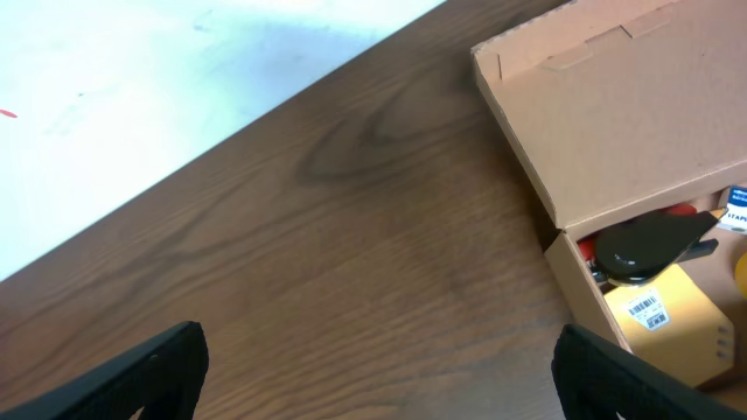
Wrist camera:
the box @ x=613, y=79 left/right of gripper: right
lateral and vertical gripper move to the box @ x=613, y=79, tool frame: right 17.0 centimeters / up 3.8 centimeters
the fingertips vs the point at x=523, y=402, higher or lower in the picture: higher
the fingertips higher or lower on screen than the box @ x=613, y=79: lower
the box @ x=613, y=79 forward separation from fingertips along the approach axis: 21.3 centimeters
